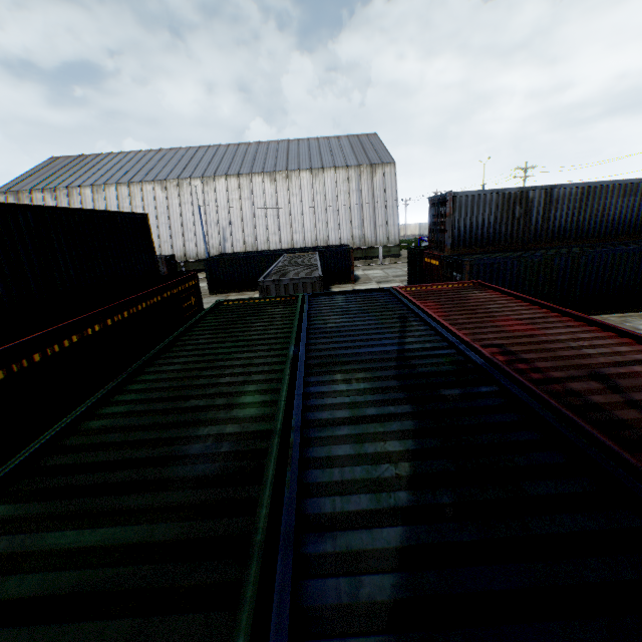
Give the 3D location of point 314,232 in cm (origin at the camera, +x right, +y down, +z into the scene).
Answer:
(-79, -1069, 3866)

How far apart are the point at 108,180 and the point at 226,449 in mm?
47367

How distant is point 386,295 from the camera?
8.98 m

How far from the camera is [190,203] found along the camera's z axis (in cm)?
3834

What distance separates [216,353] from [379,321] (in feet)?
10.8

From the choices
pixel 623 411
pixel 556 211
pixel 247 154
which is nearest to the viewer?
pixel 623 411

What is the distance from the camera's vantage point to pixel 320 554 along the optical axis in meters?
2.06

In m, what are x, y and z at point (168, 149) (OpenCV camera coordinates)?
(-22.32, -24.96, 46.84)

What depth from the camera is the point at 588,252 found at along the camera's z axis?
14023 millimetres

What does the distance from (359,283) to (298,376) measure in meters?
23.3

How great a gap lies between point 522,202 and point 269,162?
109 feet

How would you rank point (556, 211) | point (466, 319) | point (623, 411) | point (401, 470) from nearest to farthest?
point (401, 470) < point (623, 411) < point (466, 319) < point (556, 211)

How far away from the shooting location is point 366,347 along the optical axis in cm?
543

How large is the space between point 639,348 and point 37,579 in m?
6.95

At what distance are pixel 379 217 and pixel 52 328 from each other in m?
36.1

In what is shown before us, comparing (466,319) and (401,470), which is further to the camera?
(466,319)

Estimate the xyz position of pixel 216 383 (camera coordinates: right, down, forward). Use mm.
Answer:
(-1471, 880, 4504)

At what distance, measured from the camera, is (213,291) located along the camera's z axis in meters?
26.8

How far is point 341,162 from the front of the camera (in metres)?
39.3

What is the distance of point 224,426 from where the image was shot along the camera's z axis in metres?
3.48

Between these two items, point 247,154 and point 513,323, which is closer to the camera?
point 513,323

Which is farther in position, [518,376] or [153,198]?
[153,198]

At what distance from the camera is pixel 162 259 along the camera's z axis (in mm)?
33531
